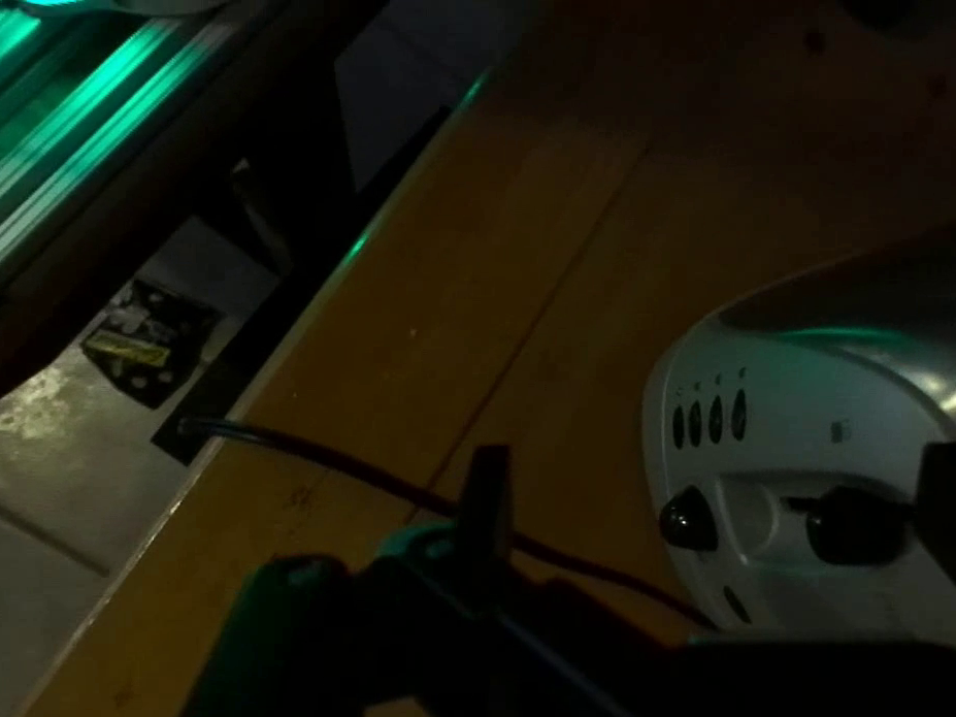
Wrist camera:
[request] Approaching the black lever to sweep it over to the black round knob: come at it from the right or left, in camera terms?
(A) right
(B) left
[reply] (A)
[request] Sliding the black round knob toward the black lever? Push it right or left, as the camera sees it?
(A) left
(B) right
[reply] (B)
